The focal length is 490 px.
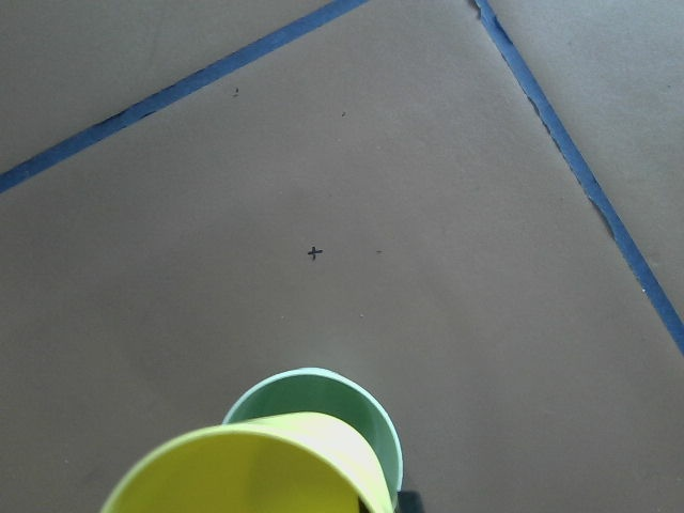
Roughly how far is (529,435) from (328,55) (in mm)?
252

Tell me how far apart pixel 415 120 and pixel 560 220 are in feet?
0.35

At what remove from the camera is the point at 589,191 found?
298 millimetres

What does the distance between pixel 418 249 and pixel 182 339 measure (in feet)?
0.47

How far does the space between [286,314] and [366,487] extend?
128 millimetres

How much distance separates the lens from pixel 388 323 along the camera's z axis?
285 millimetres

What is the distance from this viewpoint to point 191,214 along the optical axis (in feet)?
0.93

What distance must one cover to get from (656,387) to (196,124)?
312 millimetres

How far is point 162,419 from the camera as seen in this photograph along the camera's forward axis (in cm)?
27.4

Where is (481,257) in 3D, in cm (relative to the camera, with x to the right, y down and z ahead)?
(8.1, 0.1, 29.1)

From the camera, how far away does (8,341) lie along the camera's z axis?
0.27m

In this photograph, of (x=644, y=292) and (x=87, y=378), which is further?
(x=644, y=292)

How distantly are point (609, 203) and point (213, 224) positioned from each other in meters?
0.24

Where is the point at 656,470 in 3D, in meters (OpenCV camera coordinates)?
(0.182, 0.126, 0.286)

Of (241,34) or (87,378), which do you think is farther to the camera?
(241,34)

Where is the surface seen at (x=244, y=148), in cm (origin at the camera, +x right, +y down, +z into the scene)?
(-5.8, -6.2, 28.9)

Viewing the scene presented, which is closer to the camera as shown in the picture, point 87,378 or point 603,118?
point 87,378

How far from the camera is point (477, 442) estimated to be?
282 mm

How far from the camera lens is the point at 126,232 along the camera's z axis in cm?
28.1

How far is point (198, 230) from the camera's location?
11.17 inches

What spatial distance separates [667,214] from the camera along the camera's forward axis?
0.30 metres
